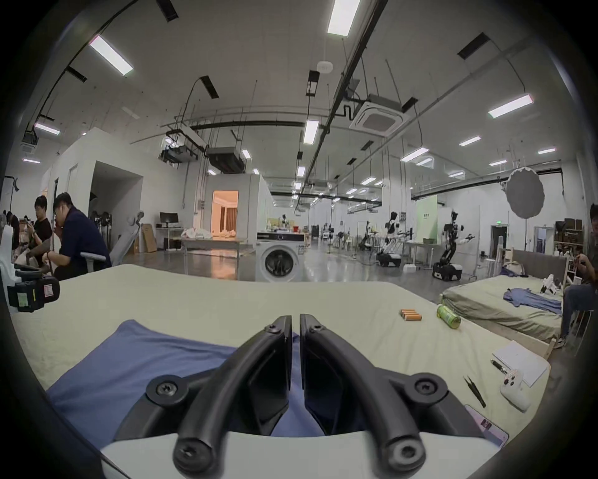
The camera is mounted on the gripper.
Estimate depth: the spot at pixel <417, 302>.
Maybe 73.1cm.

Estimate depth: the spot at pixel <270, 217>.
Maybe 802.3cm.

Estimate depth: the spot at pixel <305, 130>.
Maybe 391.9cm.

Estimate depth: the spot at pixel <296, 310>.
Maybe 67.5cm.

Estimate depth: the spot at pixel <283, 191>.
Maybe 858.3cm.

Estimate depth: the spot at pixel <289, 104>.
Maybe 494.5cm.

